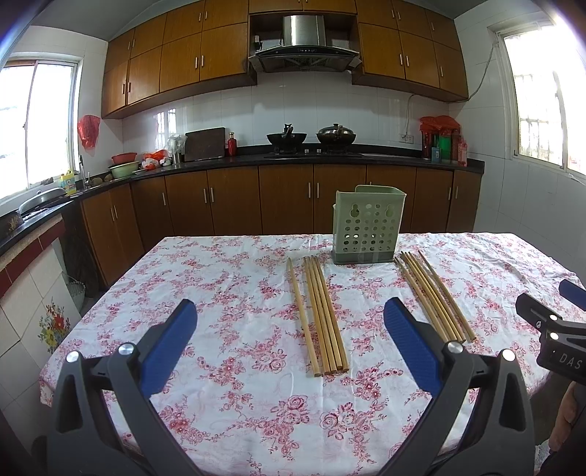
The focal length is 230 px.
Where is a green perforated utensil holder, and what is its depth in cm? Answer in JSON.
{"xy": [367, 214], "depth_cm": 39.7}
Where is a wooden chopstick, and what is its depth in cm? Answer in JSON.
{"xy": [293, 280], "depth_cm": 38.9}
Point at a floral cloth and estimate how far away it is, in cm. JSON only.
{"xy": [243, 402], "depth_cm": 18.1}
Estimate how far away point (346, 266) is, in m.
0.436
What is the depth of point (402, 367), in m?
0.209
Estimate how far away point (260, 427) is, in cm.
15.6
